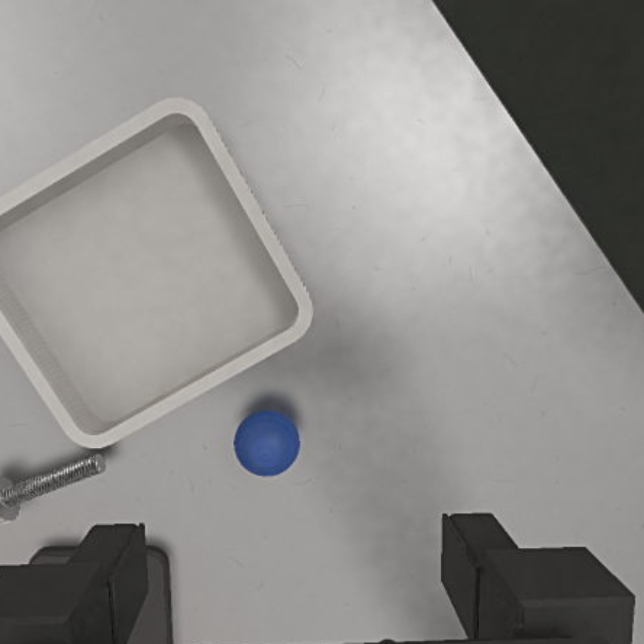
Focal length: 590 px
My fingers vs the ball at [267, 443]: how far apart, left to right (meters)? 0.01 m left
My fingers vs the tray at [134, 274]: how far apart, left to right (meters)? 0.08 m left
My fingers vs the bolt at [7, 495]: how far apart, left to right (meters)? 0.14 m left
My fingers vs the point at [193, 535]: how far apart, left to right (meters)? 0.05 m left
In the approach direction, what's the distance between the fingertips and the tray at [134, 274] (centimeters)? about 14 cm
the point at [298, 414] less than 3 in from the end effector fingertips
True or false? false
